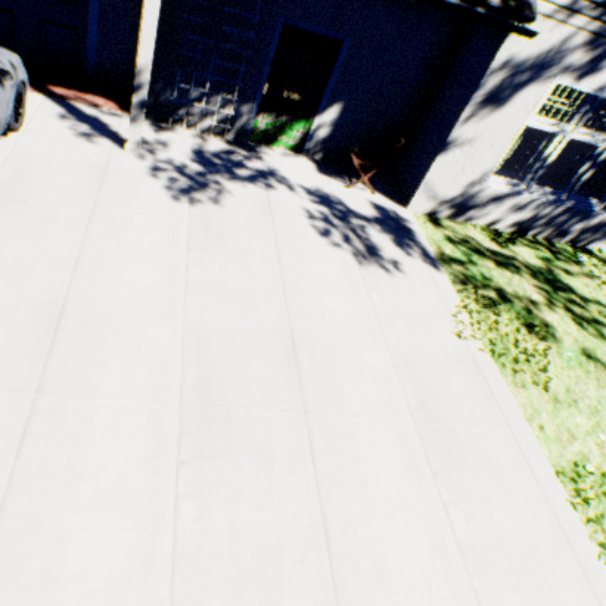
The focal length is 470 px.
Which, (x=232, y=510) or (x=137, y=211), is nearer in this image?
(x=232, y=510)

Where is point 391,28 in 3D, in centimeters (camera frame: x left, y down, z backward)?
(-144, -453, -746)

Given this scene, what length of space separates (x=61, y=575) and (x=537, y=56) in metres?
8.39

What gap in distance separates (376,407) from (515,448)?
1.64m

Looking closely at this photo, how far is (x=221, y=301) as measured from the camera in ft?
18.2

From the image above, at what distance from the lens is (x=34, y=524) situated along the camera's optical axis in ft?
11.2

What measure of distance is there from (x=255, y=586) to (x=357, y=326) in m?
3.14

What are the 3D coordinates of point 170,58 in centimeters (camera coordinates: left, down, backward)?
(218, -402, -720)

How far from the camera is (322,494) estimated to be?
4.40m

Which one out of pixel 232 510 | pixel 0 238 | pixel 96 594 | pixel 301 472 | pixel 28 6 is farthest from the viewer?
pixel 28 6

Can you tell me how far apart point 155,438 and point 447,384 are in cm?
349

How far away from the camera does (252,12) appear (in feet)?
22.7

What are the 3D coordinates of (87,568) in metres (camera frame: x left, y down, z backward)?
(1.51, 1.83, -3.38)

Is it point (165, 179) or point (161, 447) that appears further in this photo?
point (165, 179)

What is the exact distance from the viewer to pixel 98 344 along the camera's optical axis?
4.57 meters

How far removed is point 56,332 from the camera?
4492mm

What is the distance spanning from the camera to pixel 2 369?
406 centimetres

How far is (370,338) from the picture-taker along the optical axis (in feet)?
19.7

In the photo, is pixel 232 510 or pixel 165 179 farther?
pixel 165 179

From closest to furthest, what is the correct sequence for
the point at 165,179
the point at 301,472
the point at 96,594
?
the point at 96,594
the point at 301,472
the point at 165,179

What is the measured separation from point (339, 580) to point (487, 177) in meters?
6.95

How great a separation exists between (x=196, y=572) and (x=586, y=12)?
8.29 meters

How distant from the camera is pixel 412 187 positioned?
28.3ft
